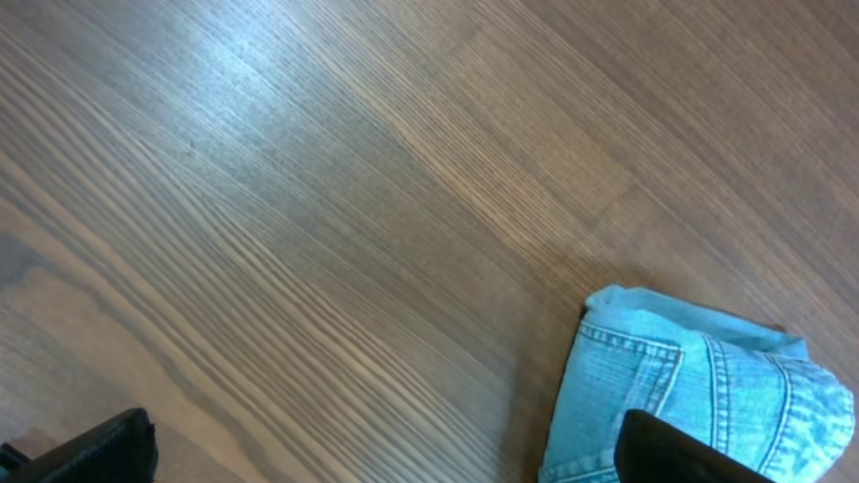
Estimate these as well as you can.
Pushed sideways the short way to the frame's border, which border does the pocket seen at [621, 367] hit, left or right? Right
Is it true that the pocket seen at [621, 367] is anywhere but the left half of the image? Yes
